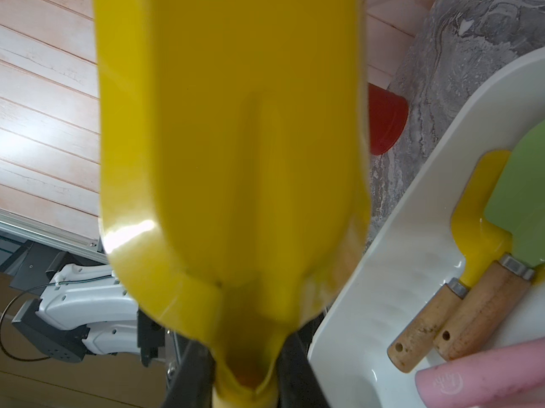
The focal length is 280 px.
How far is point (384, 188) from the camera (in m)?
0.39
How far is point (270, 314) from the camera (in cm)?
6.2
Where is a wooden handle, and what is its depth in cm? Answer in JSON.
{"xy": [410, 346], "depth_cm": 22.9}
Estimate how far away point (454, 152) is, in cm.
21.9
